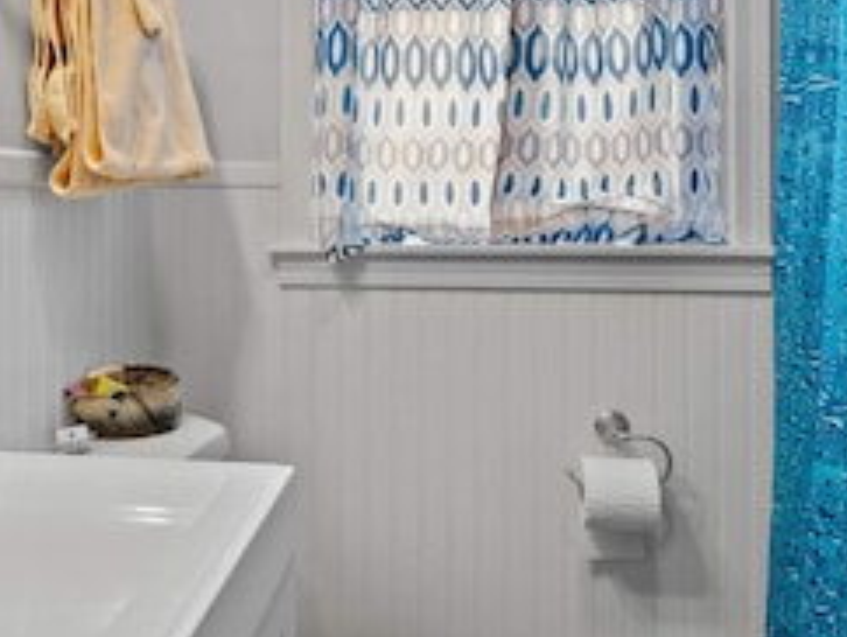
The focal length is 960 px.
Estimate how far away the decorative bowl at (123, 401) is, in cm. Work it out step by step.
Endpoints: (64, 410), (182, 396)
Actual size ≈ 18.4 cm
Size in the image = sqrt((182 - 64)^2 + (410 - 396)^2) = 119 px
Distance = focal length * actual size / size in the image = 960 * 18.4 / 119 = 148.4 cm
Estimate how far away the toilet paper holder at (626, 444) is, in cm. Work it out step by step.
Endpoints: (592, 418), (673, 475)
Actual size ≈ 17.7 cm
Size in the image = sqrt((673 - 592)^2 + (475 - 418)^2) = 99 px
Distance = focal length * actual size / size in the image = 960 * 17.7 / 99 = 171.6 cm
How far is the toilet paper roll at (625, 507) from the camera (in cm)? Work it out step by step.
Endpoints: (618, 454), (618, 562)
Actual size ≈ 18.0 cm
Size in the image = 562 - 454 = 108 px
Distance = focal length * actual size / size in the image = 960 * 18.0 / 108 = 160.0 cm
